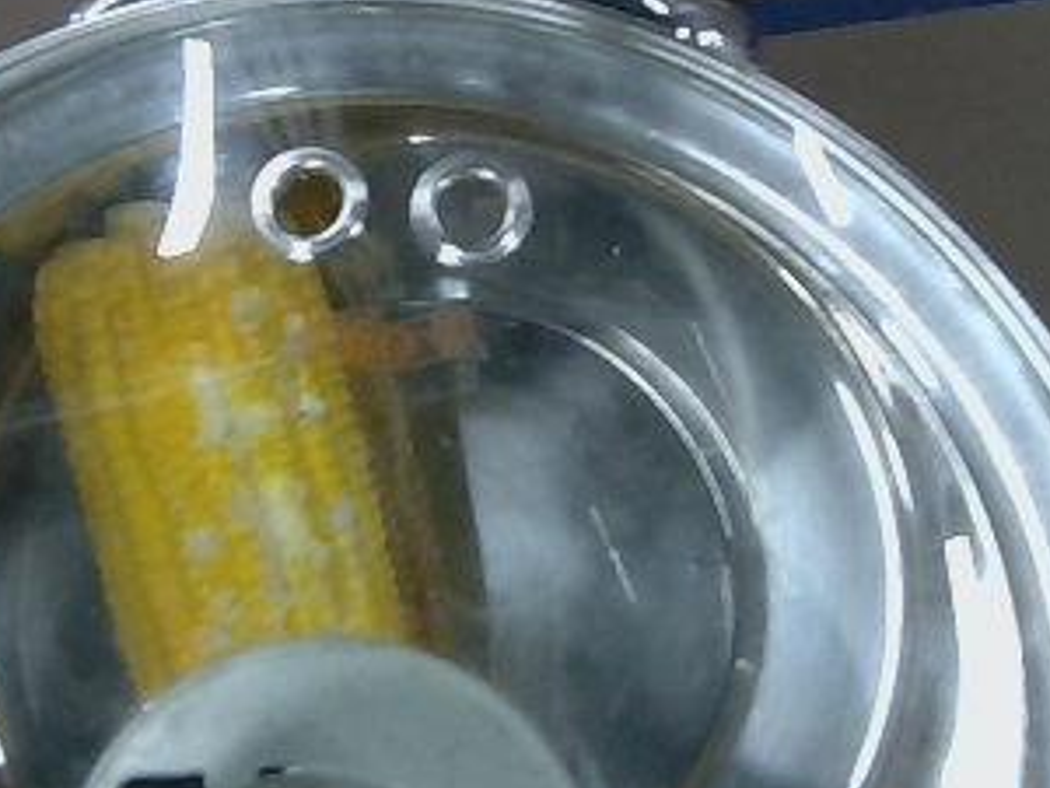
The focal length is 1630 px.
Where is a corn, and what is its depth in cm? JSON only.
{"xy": [197, 376], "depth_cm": 28.0}
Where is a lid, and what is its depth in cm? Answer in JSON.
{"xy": [376, 295], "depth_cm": 30.2}
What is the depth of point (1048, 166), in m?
0.364
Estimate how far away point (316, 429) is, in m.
0.290
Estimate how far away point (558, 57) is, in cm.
24.2
